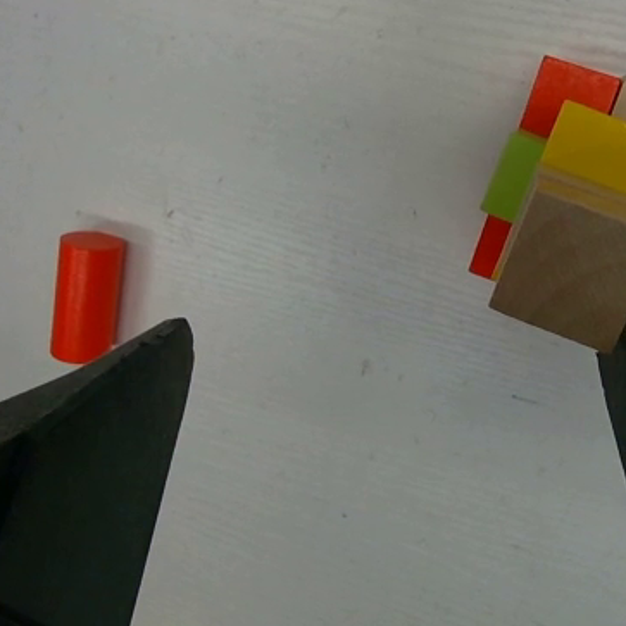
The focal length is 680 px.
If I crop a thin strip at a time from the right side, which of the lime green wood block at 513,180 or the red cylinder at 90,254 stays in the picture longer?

The red cylinder

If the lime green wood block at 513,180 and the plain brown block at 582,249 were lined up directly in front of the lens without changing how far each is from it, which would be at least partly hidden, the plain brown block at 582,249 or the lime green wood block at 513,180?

The lime green wood block

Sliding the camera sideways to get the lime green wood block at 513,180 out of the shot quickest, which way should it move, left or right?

Left

